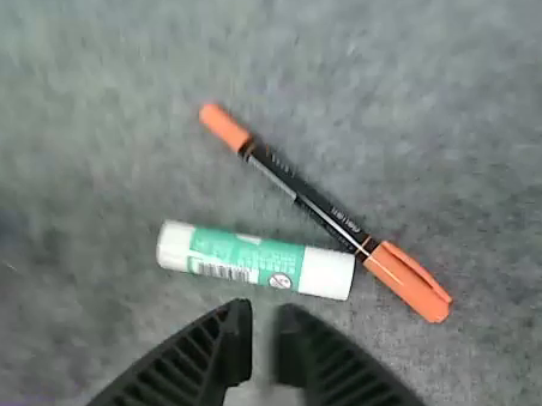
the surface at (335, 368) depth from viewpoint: 10.8 centimeters
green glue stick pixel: (254, 261)
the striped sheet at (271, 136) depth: can't see any striped sheet
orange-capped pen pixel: (323, 212)
